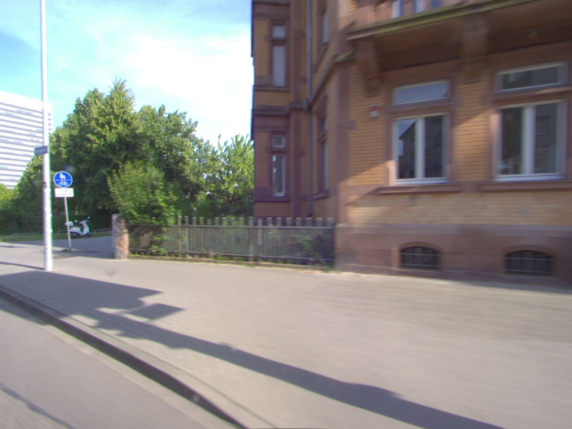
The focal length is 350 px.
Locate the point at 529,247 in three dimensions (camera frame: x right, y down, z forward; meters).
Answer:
(4.56, 0.59, 6.54)

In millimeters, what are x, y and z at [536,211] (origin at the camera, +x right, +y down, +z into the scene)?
(4692, -57, 6563)

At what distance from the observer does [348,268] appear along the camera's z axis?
7.96 metres

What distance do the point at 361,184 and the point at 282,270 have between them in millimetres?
2657

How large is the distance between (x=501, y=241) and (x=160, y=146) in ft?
117

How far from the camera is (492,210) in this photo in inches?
270

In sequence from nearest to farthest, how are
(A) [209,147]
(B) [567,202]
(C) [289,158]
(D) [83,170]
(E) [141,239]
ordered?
1. (B) [567,202]
2. (E) [141,239]
3. (C) [289,158]
4. (D) [83,170]
5. (A) [209,147]

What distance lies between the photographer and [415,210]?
294 inches

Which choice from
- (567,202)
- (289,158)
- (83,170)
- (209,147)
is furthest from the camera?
(209,147)

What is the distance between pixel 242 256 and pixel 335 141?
3744mm

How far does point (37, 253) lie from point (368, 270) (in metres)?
11.9

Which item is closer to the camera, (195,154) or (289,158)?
(289,158)

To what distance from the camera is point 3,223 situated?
2581 centimetres

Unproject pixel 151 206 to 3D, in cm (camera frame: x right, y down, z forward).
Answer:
(-403, -24, 1050)

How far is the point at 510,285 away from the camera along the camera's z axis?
21.3 ft

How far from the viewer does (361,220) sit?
794cm

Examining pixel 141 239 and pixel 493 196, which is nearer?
pixel 493 196

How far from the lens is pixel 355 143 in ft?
26.3

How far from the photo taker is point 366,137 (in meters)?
7.91

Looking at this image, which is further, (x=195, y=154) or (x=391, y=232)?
(x=195, y=154)

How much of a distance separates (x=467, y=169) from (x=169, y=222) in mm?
7807

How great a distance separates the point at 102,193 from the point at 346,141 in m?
26.1

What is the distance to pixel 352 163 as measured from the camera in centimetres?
800
